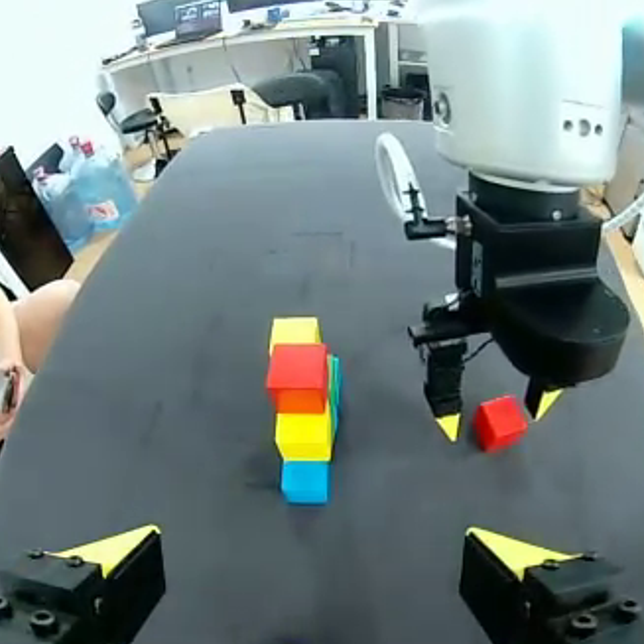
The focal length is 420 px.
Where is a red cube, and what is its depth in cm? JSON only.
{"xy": [298, 383], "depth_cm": 22.2}
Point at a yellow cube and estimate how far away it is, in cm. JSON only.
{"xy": [302, 434], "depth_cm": 23.7}
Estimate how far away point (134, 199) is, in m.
1.879
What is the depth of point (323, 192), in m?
0.522
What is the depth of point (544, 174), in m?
0.138
